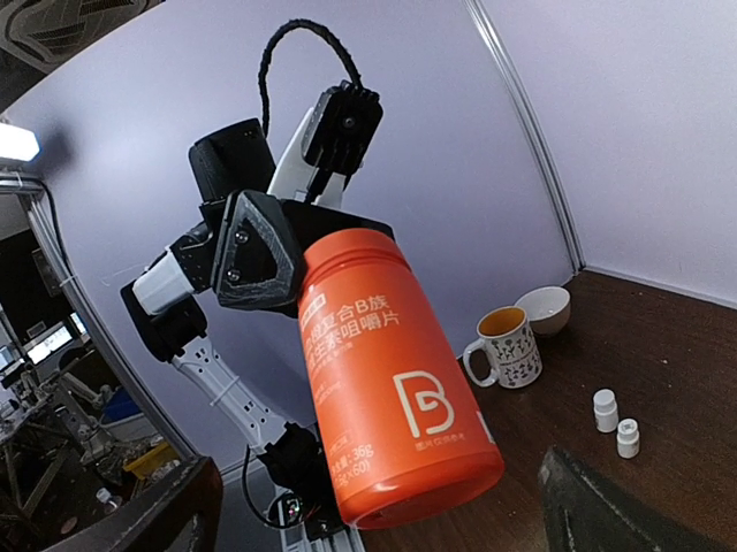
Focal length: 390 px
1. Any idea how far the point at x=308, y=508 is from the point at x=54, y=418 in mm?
4102
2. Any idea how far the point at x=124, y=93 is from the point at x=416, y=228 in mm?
645
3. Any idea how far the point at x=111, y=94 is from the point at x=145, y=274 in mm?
427
